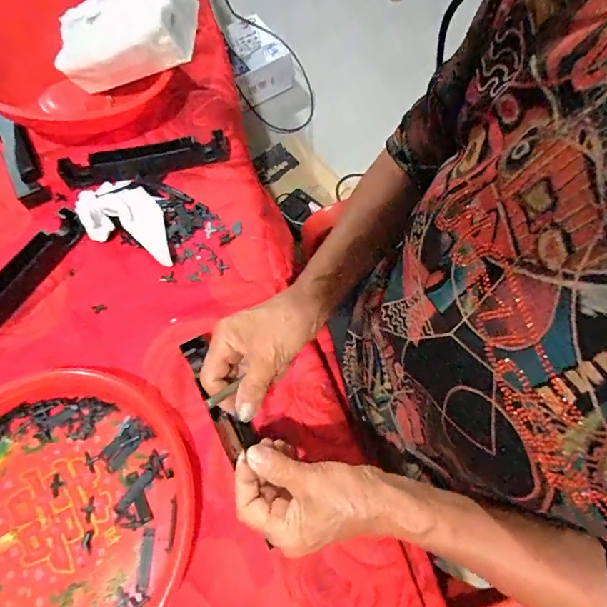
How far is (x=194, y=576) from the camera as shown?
0.357 metres

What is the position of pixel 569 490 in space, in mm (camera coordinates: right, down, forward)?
(138, 97, 221)

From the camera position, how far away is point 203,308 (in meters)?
0.458

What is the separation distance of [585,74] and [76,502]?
46.8 cm

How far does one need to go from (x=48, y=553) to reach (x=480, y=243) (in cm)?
41.9

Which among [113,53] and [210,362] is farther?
[113,53]

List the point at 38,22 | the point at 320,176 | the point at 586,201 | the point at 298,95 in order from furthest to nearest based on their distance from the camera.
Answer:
1. the point at 298,95
2. the point at 320,176
3. the point at 38,22
4. the point at 586,201

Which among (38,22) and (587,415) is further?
(38,22)

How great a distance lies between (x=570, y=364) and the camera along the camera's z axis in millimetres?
199

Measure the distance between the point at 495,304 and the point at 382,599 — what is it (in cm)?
26.7

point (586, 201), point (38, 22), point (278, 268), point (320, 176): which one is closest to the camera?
point (586, 201)

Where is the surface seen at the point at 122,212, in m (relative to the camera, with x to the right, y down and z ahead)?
(-0.200, -0.100, 0.472)

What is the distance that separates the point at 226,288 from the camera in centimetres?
46.4

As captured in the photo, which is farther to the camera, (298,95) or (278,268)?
(298,95)

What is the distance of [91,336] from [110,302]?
1.61 inches

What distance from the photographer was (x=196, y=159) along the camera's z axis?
0.533 m

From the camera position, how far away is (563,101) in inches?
7.98

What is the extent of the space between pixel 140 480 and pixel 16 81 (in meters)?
0.526

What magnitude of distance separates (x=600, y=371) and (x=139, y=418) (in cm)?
37.1

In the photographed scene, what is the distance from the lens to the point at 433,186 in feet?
1.000

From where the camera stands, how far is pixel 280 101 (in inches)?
52.06

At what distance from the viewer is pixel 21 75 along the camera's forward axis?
0.551m

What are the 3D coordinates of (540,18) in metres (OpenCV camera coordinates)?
(0.122, -0.147, 0.220)
